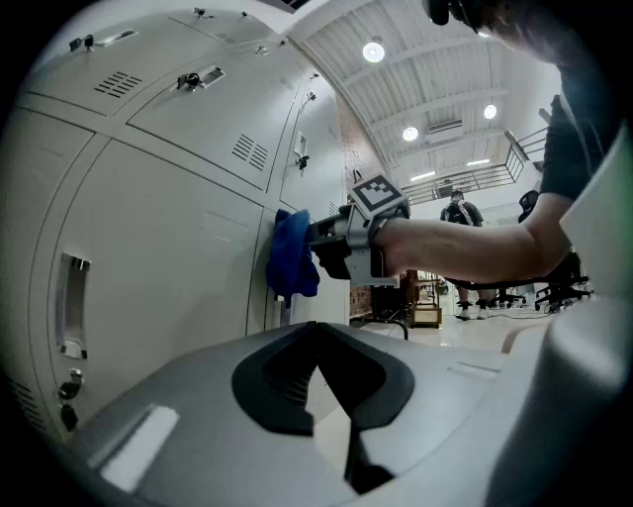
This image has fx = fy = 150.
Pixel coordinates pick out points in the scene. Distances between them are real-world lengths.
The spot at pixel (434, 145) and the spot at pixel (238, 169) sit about 514.0 cm from each other.
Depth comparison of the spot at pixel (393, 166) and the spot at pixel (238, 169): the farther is the spot at pixel (393, 166).
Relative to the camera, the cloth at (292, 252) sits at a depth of 21.3 cm.
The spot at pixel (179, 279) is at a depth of 13.8 cm.
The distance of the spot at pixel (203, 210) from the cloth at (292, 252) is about 13.8 cm.
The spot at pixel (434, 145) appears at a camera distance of 293.4 cm.
